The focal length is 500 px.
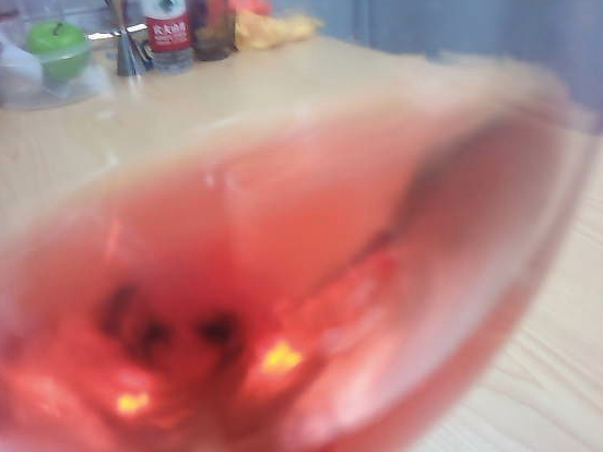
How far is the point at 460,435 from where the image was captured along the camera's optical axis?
0.808 feet

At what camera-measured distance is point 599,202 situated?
433 mm

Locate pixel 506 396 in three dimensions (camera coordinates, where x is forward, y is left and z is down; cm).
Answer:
(26.4, -10.7, 9.0)

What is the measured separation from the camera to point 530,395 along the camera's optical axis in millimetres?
264

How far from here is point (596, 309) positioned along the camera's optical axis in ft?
1.04

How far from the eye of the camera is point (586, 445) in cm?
23.8

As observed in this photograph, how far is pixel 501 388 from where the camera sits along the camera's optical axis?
0.27m

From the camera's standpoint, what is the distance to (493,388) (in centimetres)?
27.0

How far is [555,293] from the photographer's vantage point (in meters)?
0.33

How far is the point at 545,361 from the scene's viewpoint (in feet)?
0.93
